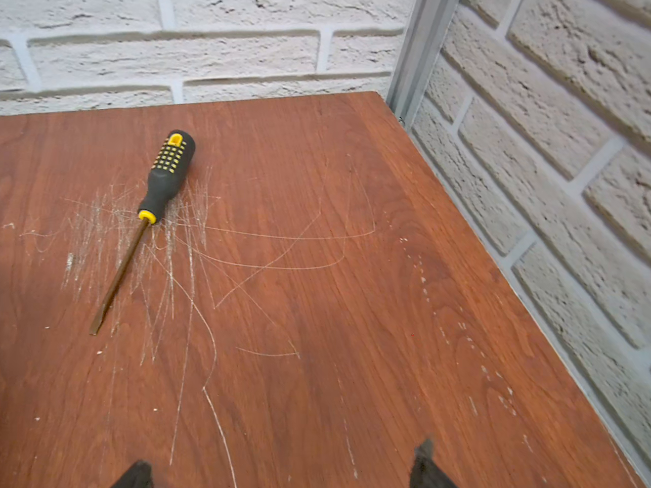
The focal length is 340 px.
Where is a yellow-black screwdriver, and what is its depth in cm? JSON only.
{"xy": [167, 175], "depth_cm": 28.6}
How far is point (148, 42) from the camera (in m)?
0.353
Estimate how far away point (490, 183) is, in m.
0.361
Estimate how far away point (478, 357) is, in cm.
24.2
